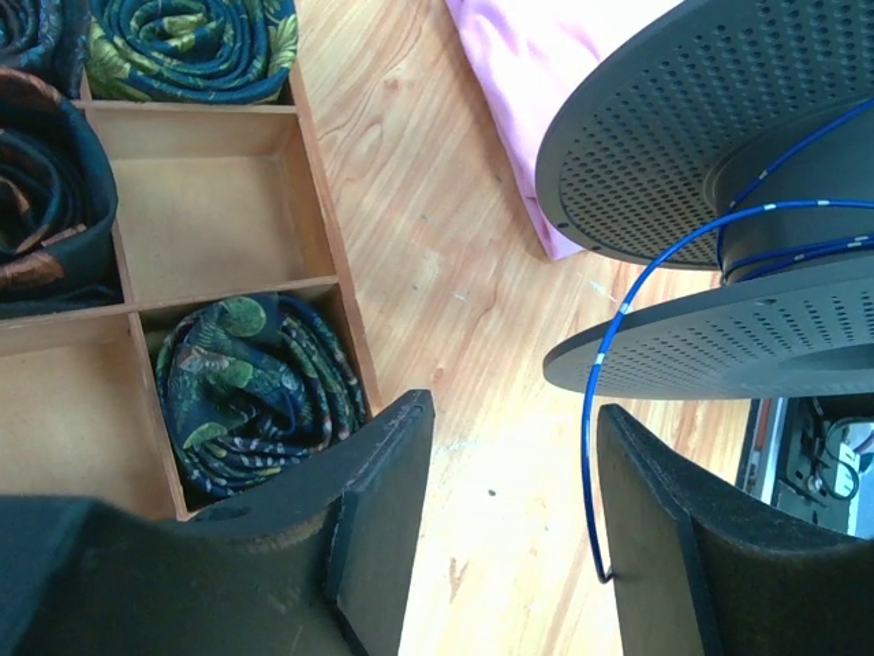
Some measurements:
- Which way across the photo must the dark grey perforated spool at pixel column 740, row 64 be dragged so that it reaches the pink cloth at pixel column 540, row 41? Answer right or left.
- Left
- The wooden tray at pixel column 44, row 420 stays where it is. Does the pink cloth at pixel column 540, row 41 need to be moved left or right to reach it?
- Left
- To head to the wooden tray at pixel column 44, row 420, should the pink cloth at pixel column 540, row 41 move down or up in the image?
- Down
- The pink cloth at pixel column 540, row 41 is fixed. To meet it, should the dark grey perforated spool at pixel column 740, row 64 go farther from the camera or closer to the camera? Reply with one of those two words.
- Farther
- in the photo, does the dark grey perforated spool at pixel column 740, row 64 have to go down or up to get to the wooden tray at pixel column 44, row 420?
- Down
